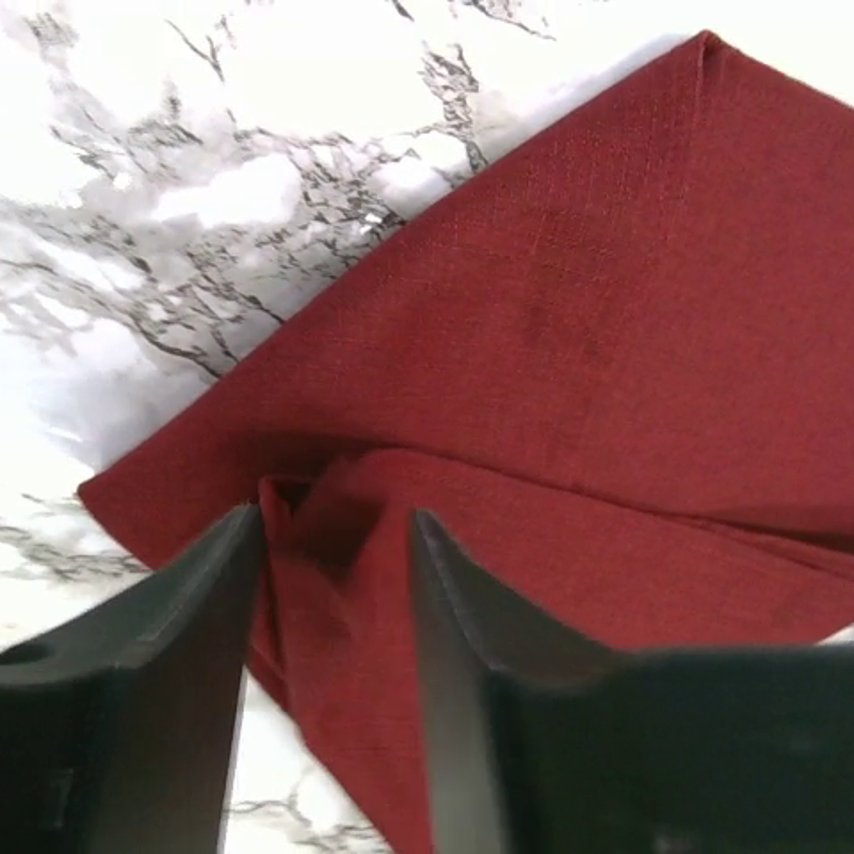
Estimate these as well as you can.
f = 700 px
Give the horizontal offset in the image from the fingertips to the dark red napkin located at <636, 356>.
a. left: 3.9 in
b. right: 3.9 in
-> b
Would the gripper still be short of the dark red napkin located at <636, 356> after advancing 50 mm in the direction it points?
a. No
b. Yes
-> b
